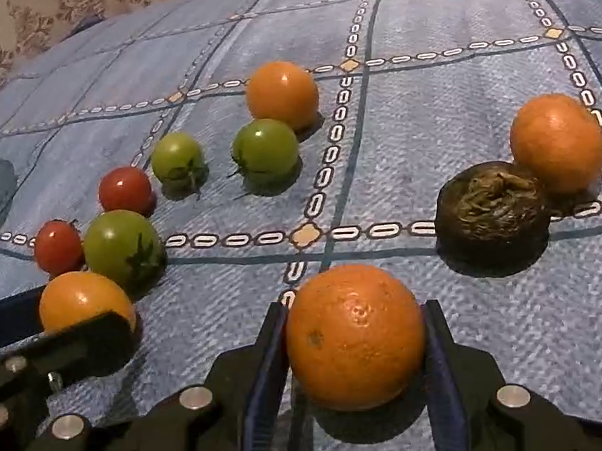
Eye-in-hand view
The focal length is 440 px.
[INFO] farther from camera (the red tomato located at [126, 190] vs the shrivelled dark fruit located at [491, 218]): red tomato
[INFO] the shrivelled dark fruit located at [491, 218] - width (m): 0.039
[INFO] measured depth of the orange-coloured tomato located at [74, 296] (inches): 5.4
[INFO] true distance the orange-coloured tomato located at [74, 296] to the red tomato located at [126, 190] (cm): 7.2
